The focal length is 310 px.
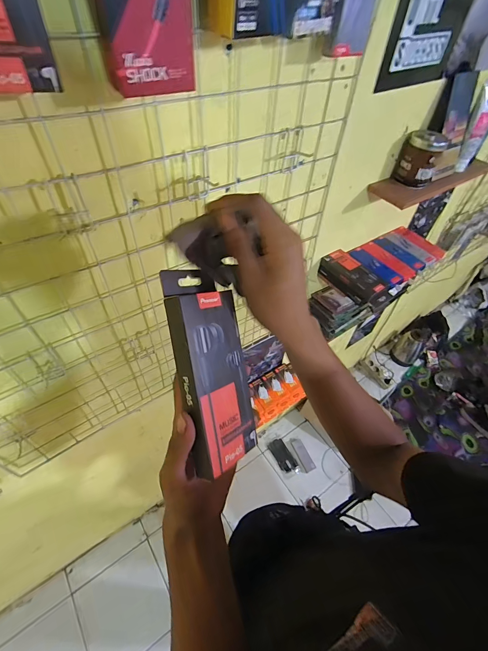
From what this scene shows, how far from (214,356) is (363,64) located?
20.77 inches

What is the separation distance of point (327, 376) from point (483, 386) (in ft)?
6.586

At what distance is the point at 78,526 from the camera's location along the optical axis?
3.834 feet

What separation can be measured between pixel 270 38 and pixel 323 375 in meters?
0.407

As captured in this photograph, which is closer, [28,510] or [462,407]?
[28,510]

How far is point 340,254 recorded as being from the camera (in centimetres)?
78.5

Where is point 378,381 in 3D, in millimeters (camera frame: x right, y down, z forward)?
(774, 320, 1760)

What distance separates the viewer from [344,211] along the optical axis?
0.720 m

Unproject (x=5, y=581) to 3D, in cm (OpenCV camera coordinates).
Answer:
(-82.9, 89.0, 106.2)

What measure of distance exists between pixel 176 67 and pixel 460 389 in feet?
6.771

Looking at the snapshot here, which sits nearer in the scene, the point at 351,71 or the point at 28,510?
the point at 351,71

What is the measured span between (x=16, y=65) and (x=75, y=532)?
1.431 m

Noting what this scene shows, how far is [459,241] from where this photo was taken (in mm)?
1291

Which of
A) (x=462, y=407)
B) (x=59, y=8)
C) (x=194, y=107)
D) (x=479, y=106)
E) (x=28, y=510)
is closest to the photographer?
(x=59, y=8)

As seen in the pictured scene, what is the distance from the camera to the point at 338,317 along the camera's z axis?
865mm

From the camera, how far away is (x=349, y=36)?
37.6 centimetres

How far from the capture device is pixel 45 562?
1115mm

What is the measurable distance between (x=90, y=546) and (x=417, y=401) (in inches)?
68.05

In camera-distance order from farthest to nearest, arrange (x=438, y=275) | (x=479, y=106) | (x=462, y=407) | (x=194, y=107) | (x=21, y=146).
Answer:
(x=462, y=407), (x=438, y=275), (x=479, y=106), (x=194, y=107), (x=21, y=146)

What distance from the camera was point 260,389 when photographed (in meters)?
1.011

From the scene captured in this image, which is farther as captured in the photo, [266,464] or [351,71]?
[266,464]

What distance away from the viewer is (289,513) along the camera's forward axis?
0.529m

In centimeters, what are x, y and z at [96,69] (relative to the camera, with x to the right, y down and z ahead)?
(-14.2, -24.8, 29.5)
